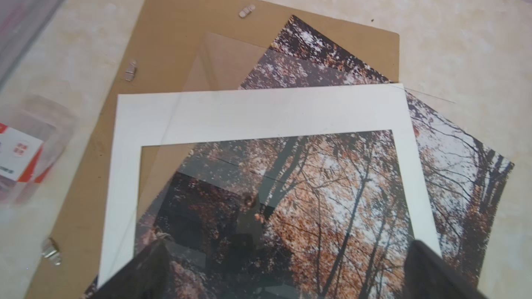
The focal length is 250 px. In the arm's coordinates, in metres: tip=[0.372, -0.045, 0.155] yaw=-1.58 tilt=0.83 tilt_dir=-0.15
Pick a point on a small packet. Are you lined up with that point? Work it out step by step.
Small packet: pixel (7, 148)
Spot straight below the gripper: (259, 231)
Gap right in the image ≈ -0.206 m
Gap up in the image ≈ 0.062 m
Image right, in the arm's axes = (cos(yaw), sin(yaw)) = (cos(-1.58), sin(-1.58)) = (-0.009, -1.000)
Image up, in the arm's axes = (-sin(yaw), cos(yaw)) = (1.000, -0.009)
Move = gap right × image right + gap up × image up = -0.206 × (-0.009, -1.000) + 0.062 × (1.000, -0.009) = (0.064, 0.205) m
New position = tip + move = (0.372, -0.045) + (0.064, 0.205) = (0.436, 0.160) m
Distance to move = √(0.064² + 0.205²) = 0.215 m
Lined up (within 0.02 m)? 0.215 ≥ 0.02, so no
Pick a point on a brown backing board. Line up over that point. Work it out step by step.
Brown backing board: pixel (176, 17)
Spot straight below the gripper: (259, 231)
Gap right in the image ≈ -0.100 m
Gap up in the image ≈ 0.210 m
Image right, in the arm's axes = (cos(yaw), sin(yaw)) = (cos(-1.58), sin(-1.58)) = (-0.009, -1.000)
Image up, in the arm's axes = (-sin(yaw), cos(yaw)) = (1.000, -0.009)
Move = gap right × image right + gap up × image up = -0.100 × (-0.009, -1.000) + 0.210 × (1.000, -0.009) = (0.211, 0.098) m
New position = tip + move = (0.372, -0.045) + (0.211, 0.098) = (0.583, 0.053) m
Distance to move = √(0.211² + 0.098²) = 0.233 m
Lined up to begin with (within 0.02 m)? 0.233 ≥ 0.02, so no
